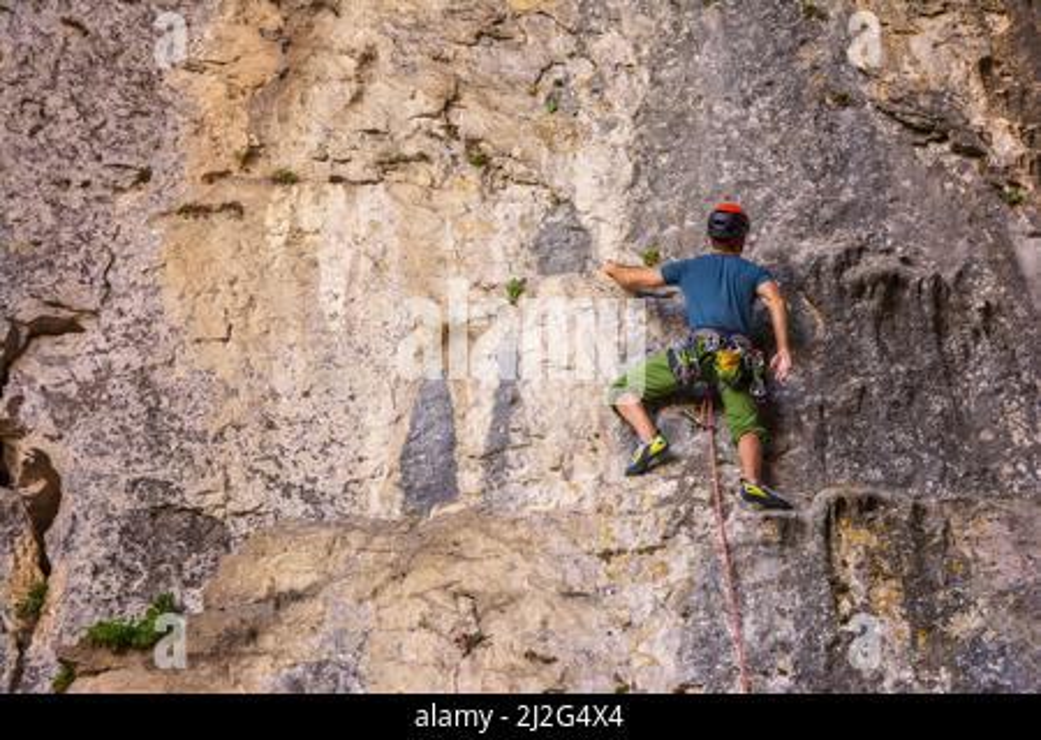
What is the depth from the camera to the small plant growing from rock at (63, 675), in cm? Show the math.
Edge pixels: (68, 661), (57, 693)
True span across the line of sight ≈ 19.4 cm
Apparent span = √((68 − 57)² + (693 − 661)²) = 34 px
Focal length ≈ 1270 px
Distance = focal length × true span / apparent span = 1270 × 19.4 / 34 = 724.6 cm
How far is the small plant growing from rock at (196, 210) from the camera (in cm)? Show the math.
Edge pixels: (176, 211), (212, 210)
True span across the line of sight ≈ 25.1 cm
Apparent span = √((212 − 176)² + (211 − 210)²) = 36 px
Distance = focal length × true span / apparent span = 1270 × 25.1 / 36 = 885.5 cm
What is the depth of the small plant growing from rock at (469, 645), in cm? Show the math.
Edge pixels: (461, 655), (488, 636)
True span across the line of sight ≈ 17.8 cm
Apparent span = √((488 − 461)² + (655 − 636)²) = 33 px
Distance = focal length × true span / apparent span = 1270 × 17.8 / 33 = 685.0 cm
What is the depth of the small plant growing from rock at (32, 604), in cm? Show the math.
Edge pixels: (42, 581), (26, 621)
True span across the line of sight ≈ 26.6 cm
Apparent span = √((42 − 26)² + (621 − 581)²) = 43 px
Distance = focal length × true span / apparent span = 1270 × 26.6 / 43 = 785.6 cm
